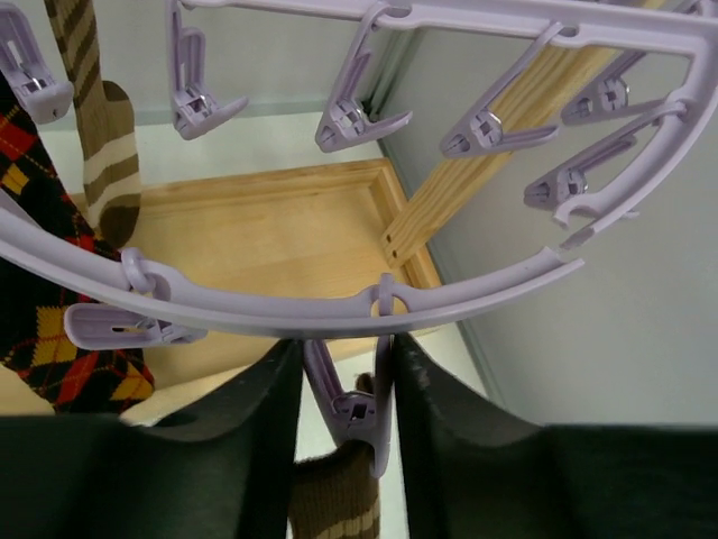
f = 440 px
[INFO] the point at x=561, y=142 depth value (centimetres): 44.8
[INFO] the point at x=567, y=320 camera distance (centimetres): 49.0
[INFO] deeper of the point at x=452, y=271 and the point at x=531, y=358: point at x=452, y=271
